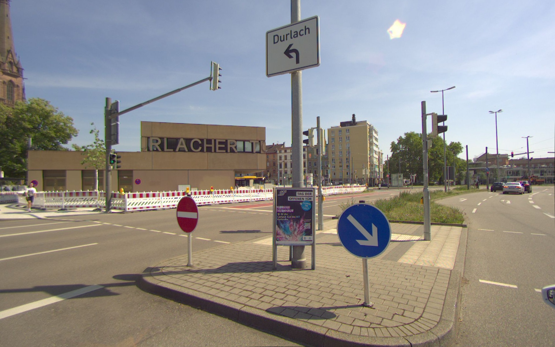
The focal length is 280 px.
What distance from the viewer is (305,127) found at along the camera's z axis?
9.13 meters

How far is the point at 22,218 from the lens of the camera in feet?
38.5

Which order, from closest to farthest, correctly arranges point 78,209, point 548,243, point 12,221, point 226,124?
point 548,243, point 12,221, point 78,209, point 226,124

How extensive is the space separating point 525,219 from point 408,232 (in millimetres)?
6703

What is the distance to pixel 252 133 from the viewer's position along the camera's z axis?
104ft

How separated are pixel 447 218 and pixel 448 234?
2651 mm

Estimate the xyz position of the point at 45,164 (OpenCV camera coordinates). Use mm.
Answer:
(-21215, -1009, 25755)

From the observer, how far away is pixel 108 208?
15836 mm

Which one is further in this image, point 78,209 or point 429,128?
point 78,209

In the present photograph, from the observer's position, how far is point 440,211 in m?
11.9

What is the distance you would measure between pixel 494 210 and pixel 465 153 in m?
37.9

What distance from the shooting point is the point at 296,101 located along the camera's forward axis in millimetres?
4618

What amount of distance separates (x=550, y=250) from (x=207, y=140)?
28295 millimetres

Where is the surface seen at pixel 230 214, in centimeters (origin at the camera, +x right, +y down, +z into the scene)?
(-211, 161, 1227)

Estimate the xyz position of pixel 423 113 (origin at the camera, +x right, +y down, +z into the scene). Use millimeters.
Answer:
(3734, -1547, 7415)

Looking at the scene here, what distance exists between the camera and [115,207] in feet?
53.9

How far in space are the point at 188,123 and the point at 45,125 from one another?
57.4m

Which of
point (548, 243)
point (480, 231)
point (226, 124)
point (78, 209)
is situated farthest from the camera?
point (226, 124)

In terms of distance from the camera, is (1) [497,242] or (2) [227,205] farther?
(2) [227,205]

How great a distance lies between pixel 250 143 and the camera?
3207cm

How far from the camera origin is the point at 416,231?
26.9 feet

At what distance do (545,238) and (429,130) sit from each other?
416 centimetres

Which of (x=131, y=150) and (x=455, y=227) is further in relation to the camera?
(x=131, y=150)
